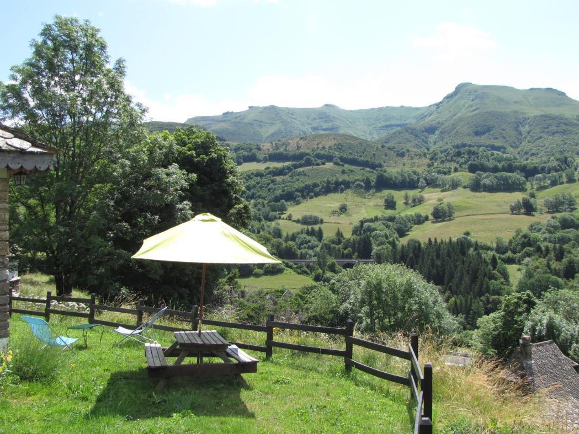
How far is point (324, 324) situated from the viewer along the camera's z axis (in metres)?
39.6

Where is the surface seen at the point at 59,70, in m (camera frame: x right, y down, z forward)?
(-8.00, -5.11, 15.38)

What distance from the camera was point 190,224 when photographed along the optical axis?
689cm

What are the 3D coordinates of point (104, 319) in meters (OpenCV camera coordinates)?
(-4.79, 2.65, 11.54)

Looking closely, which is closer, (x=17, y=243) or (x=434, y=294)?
(x=17, y=243)

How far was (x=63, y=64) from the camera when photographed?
1540cm

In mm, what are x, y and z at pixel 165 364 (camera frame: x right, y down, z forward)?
(-1668, 1980, 6001)

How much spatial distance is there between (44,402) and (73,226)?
38.9 ft

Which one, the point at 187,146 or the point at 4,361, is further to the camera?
the point at 187,146

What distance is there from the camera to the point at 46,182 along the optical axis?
15429 millimetres

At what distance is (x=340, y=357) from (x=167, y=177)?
1203 cm

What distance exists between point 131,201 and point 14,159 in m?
12.9

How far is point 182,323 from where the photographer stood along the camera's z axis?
40.5 feet

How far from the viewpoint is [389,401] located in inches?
250

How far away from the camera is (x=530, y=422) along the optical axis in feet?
16.9

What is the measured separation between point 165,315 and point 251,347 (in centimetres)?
437

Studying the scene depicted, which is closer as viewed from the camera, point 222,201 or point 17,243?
point 17,243

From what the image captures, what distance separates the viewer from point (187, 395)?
19.1 ft

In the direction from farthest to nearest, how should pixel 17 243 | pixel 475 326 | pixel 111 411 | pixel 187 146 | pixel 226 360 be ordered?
1. pixel 475 326
2. pixel 187 146
3. pixel 17 243
4. pixel 226 360
5. pixel 111 411

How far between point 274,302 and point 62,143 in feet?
120

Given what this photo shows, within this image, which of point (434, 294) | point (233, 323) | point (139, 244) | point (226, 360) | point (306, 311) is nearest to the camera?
point (226, 360)

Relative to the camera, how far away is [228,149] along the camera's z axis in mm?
25614

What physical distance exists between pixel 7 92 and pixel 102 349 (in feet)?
36.0
